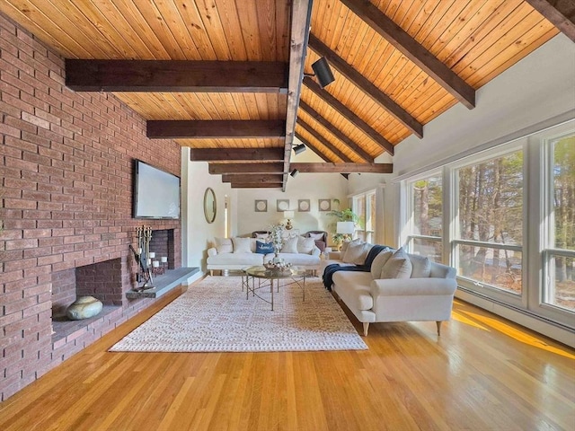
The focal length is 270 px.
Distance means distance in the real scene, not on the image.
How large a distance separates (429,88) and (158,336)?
4.53 metres

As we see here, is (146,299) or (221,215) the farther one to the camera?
(221,215)

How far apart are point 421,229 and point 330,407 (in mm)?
4340

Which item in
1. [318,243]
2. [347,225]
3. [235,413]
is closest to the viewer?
[235,413]

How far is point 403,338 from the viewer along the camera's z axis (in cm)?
274

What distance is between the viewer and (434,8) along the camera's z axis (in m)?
2.69

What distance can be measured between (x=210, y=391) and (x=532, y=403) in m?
2.09

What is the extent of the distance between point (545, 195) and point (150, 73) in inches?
155

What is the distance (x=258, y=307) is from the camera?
3619 mm

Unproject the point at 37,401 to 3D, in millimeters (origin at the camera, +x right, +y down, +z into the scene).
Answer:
(-1616, 1204, 1767)

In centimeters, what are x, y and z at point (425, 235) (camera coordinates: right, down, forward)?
(256, 38, 509)

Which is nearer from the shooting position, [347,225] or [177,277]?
[177,277]

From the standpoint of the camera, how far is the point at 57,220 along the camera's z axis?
2.21m

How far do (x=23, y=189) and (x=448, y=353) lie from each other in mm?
3593

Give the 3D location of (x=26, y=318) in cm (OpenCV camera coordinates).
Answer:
(-184, 73, 193)

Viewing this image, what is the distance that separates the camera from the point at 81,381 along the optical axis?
2.00 m

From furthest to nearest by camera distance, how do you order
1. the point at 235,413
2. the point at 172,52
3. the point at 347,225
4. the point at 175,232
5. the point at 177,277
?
the point at 347,225, the point at 175,232, the point at 177,277, the point at 172,52, the point at 235,413

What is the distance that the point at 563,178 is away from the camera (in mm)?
2633

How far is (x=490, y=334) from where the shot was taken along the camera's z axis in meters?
2.76

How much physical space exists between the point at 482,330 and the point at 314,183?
25.7 feet

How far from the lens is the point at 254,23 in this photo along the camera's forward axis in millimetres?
1921

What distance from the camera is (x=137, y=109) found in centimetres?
337

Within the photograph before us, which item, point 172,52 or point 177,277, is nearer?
point 172,52
